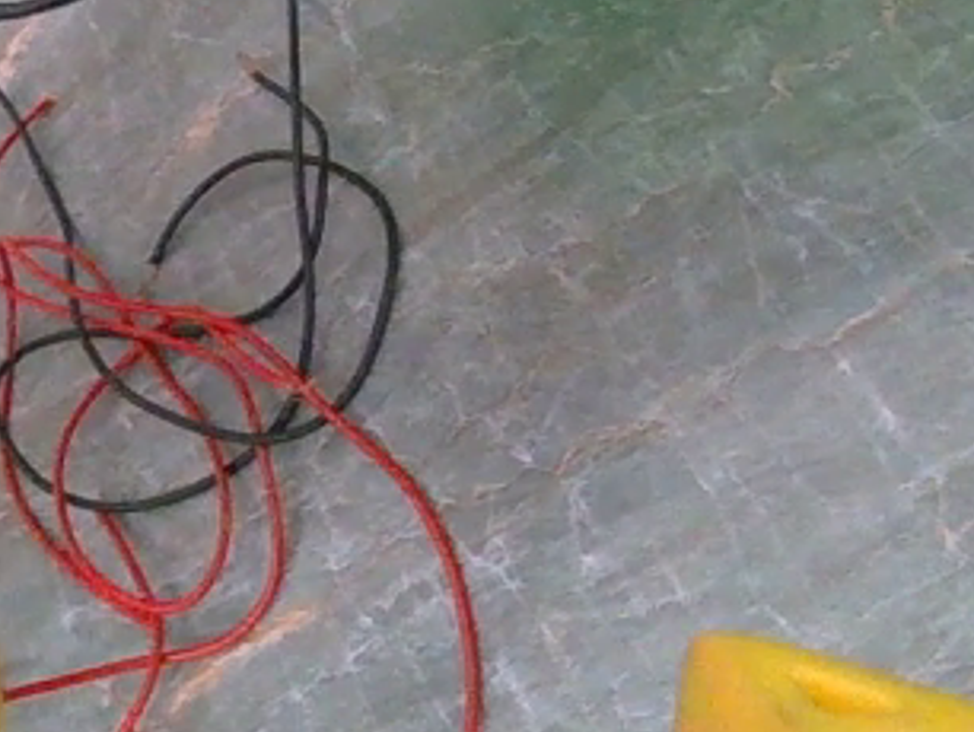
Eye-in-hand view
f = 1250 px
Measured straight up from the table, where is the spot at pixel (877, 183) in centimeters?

0.0 centimeters

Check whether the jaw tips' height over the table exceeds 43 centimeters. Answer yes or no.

No

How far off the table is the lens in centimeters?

30.5 centimeters

